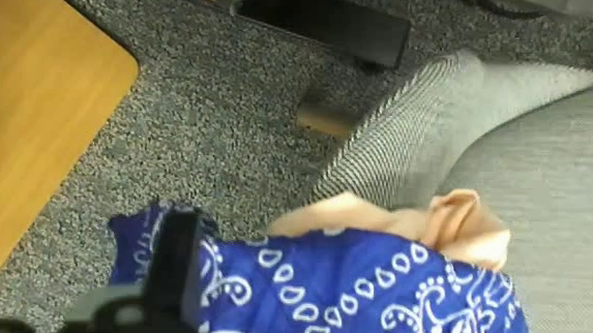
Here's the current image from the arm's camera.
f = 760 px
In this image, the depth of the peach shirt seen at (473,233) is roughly 37.2 cm.
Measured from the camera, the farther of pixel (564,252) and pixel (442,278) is pixel (564,252).
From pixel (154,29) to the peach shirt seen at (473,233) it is 86.3 cm.
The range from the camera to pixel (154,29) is 114.4 cm.
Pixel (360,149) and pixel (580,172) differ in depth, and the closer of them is pixel (360,149).
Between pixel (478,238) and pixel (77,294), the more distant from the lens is pixel (77,294).
